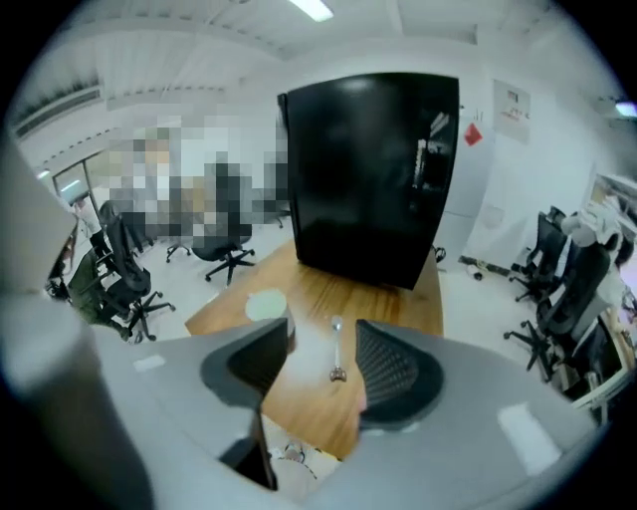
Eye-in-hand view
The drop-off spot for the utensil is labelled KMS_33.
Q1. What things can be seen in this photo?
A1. There is a wooden table, a large glossy black panel, a spoon-like utensil, a pale green round item, several office chairs and a gripper with dark fingers.

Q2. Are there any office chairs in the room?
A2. Yes, there are office chairs around the room.

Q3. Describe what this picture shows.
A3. A wide-angle view past a gripper's two dark fingers shows a wooden table with a big black object standing on it, in a white-walled office with rolling chairs.

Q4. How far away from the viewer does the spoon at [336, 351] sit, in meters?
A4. 0.280

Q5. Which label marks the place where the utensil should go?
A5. KMS_33

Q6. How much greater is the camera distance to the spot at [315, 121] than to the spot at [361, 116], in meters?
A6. 0.040

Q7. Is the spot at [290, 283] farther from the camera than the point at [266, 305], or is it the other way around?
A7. spot at [290, 283]

